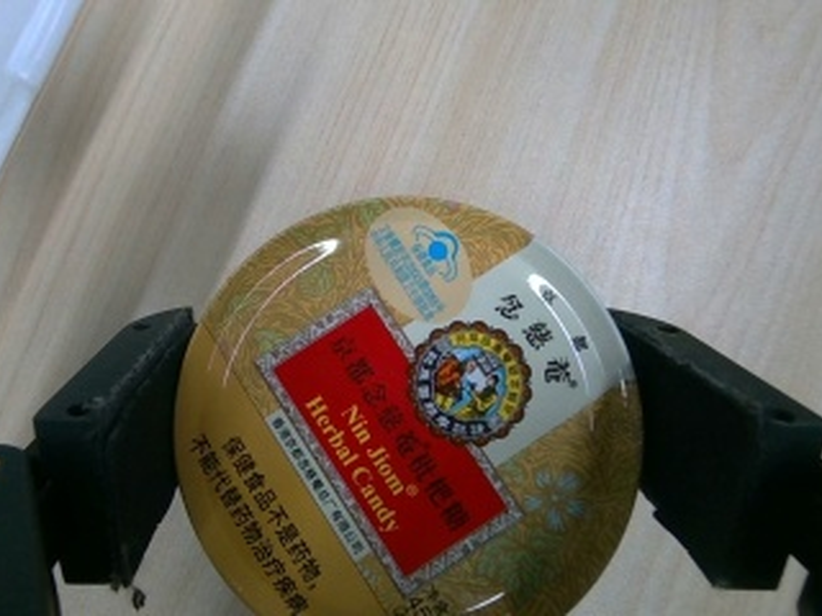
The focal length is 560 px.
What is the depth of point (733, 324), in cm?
13.0
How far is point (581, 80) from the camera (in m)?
0.138
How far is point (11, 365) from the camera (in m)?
0.128
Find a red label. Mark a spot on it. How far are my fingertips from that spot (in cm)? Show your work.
Where the fingertips would meet: pixel (394, 345), depth ≈ 11.4 cm
Red label: pixel (412, 476), depth ≈ 7.8 cm
Forward = object depth - fingertip depth = 7.8 - 11.4 = -3.6 cm
Right of the fingertips ≈ 0.0 cm
Down from the fingertips ≈ 1.6 cm
Total distance = √(forward² + right² + down²) = √((-3.6)² + 0.0² + 1.6²) = 3.9 cm
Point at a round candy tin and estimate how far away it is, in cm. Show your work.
Position in the image: (409, 414)
Edge pixels: (178, 405), (638, 405)
Apparent span = 638 - 178 = 460 px
Actual span ≈ 6.7 cm
Distance = focal length · actual span / apparent span = 560 · 6.7 / 460 = 8.2 cm
